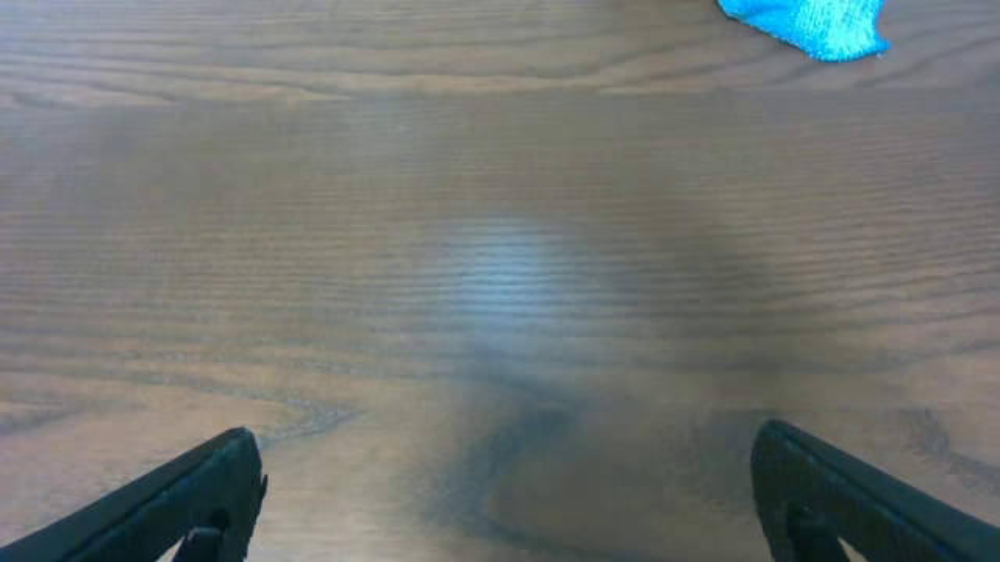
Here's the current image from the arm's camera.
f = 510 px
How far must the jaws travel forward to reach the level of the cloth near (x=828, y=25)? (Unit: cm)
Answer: 25.1
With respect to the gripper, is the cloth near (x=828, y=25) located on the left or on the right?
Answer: right
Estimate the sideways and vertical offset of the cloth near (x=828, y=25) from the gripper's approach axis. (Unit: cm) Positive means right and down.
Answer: [18.9, -8.4]
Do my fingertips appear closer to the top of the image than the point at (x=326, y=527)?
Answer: yes
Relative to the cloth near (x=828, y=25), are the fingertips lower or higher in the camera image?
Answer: lower
